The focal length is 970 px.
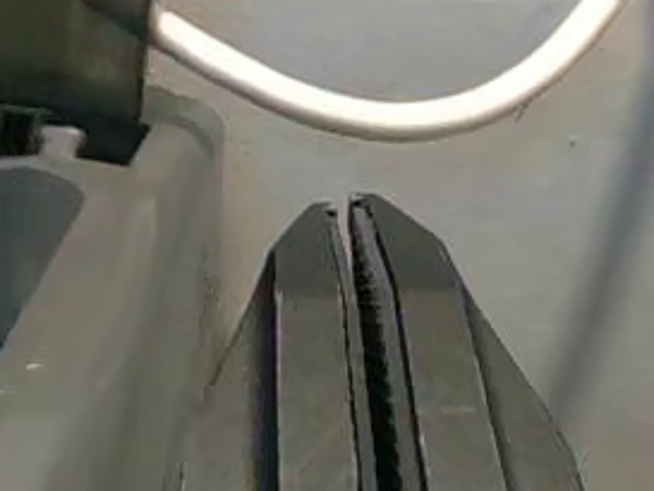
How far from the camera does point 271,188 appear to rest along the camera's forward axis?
2.060 ft

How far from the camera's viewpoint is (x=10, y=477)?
20.6 cm

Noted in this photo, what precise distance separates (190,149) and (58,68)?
75 millimetres

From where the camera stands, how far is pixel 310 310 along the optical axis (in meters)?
0.088

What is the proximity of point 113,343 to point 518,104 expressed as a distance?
0.225 meters

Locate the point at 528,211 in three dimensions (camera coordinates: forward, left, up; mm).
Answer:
(639, -128, 23)

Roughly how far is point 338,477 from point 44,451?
0.518ft

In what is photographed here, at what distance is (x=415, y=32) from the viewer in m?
0.593

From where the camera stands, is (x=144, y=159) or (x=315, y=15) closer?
(x=144, y=159)

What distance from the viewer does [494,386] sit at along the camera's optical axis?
0.083 metres

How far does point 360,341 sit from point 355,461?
0.013 metres

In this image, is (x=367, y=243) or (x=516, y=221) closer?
(x=367, y=243)

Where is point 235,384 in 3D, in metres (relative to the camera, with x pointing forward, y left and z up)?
(0.084, 0.008, -0.011)

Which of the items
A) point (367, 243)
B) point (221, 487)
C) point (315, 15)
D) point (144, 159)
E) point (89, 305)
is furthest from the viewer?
point (315, 15)

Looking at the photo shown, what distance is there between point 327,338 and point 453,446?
0.014 metres

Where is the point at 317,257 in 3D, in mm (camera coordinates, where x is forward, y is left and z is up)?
(95, 1, -1)

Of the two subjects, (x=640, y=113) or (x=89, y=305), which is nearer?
(x=89, y=305)

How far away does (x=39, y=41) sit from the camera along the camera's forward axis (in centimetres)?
43.3

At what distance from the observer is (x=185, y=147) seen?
42.6 cm

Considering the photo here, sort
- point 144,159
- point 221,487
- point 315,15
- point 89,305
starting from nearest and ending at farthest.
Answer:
point 221,487, point 89,305, point 144,159, point 315,15

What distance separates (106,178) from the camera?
15.17 inches

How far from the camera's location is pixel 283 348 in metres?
0.085

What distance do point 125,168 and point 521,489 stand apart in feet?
1.114
